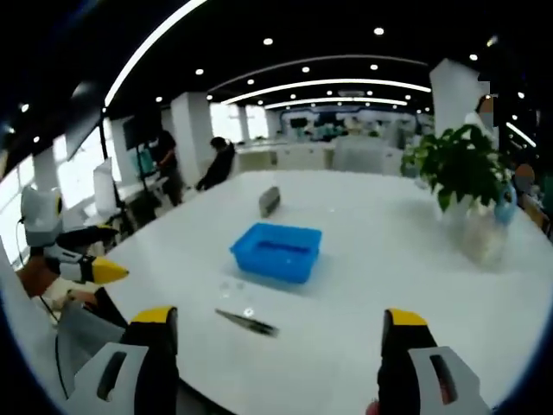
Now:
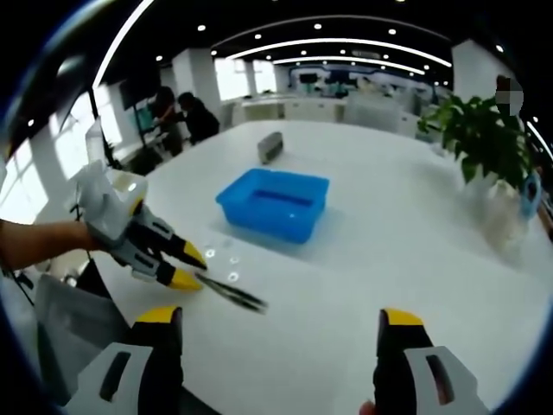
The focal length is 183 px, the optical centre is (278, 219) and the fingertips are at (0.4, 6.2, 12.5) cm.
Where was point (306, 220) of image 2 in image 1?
[304, 265]
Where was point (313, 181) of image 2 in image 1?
[308, 232]
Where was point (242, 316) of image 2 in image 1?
[258, 340]
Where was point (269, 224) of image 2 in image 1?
[275, 269]
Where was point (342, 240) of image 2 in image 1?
[335, 279]
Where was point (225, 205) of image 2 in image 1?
[237, 254]
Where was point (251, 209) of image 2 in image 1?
[259, 257]
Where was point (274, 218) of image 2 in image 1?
[278, 264]
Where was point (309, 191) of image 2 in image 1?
[306, 241]
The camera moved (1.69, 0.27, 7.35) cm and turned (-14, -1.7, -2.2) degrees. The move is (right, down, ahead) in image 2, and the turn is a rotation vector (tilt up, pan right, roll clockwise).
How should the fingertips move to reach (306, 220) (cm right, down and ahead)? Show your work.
Match in image 1: (304, 265)
Lens distortion: small
Without the rotation = (304, 265) rotated by (14, 1.7, 2.2) degrees = (308, 220)
Parallax in x = 308 - 306 = 2 px, too small to triangulate
Depth by eye ≈ 24.4 cm
Right of the camera = (x - centre x) * depth / focal length = (306 - 278) * 24.4 / 183 = 3.7 cm
Down from the camera = (y - centre y) * depth / focal length = (220 - 219) * 24.4 / 183 = 0.1 cm
From the fingertips = (right, down, depth) - fingertips = (3.7, 0.1, 24.4) - (0.4, 6.2, 12.5) = (3.3, -6.1, 11.9) cm
Between the fingers? no
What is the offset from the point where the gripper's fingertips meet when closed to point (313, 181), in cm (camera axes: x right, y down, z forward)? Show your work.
Match in image 1: (308, 232)
Lens distortion: small
Without the rotation = (308, 232) rotated by (14, 1.7, 2.2) degrees = (314, 188)
Parallax in y = 188 - 181 = 7 px, too small to triangulate
Depth by eye ≈ 32.6 cm
Right of the camera ≈ 6.3 cm
Down from the camera ≈ -7.1 cm
From the fingertips = (right, down, depth) - fingertips = (6.3, -7.1, 32.6) - (0.4, 6.2, 12.5) = (5.9, -13.3, 20.1) cm
Between the fingers? no
